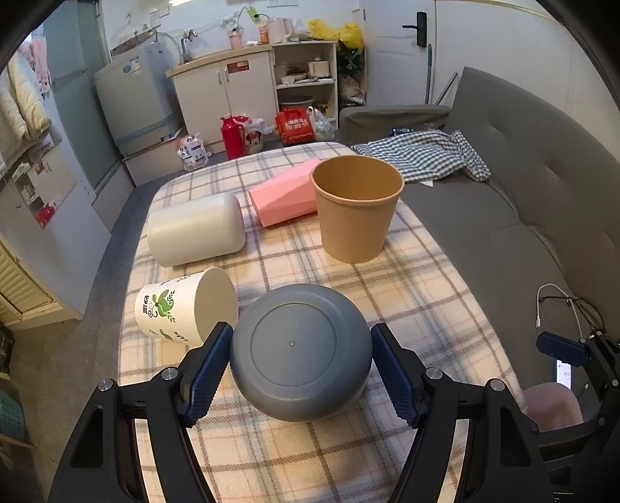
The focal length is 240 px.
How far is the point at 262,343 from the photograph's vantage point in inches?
3.95

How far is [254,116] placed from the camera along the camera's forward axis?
1513mm

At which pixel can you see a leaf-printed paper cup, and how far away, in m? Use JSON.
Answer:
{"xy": [186, 305], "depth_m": 0.157}

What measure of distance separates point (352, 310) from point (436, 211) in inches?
25.23

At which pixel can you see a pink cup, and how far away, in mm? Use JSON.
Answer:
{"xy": [286, 197], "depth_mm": 265}

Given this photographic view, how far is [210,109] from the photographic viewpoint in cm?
138.0

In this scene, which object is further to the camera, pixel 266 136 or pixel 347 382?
pixel 266 136

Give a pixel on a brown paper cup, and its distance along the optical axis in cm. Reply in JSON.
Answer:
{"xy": [357, 209], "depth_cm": 18.9}

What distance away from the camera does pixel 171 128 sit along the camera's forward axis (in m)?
1.360

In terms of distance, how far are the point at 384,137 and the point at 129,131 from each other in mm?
1707

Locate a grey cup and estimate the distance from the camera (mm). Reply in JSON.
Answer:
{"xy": [300, 350], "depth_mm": 97}

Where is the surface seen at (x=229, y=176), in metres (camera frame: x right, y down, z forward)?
(-0.127, -0.158, 0.394)

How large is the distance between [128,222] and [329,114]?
179.0 cm

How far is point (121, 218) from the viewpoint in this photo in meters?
1.301

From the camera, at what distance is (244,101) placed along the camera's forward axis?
140.5 centimetres

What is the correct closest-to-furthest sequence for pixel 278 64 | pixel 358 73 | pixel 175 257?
pixel 175 257, pixel 278 64, pixel 358 73

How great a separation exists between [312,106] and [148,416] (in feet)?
6.641

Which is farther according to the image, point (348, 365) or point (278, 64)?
point (278, 64)

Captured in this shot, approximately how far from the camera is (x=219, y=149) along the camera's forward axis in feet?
5.399

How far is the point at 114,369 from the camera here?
25.77 inches

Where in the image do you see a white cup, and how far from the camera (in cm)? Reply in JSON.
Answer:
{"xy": [195, 234], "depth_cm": 22.7}

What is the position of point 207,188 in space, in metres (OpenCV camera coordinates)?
(-0.162, -0.132, 0.377)
